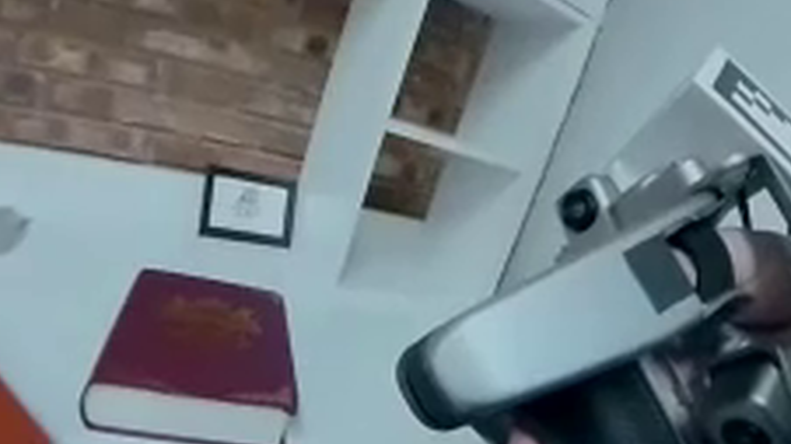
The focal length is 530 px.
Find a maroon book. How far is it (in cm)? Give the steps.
Location: (190, 368)
Opposite edges: (103, 347), (291, 374)
Apparent size = sqrt((291 - 103)^2 + (374 - 347)^2) = 190 px
Physical size: about 15.4 cm
Distance from the camera = focal length * physical size / apparent size = 530 * 15.4 / 190 = 43.0 cm
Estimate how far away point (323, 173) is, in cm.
79.6
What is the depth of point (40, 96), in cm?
68.7
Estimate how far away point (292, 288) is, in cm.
72.1
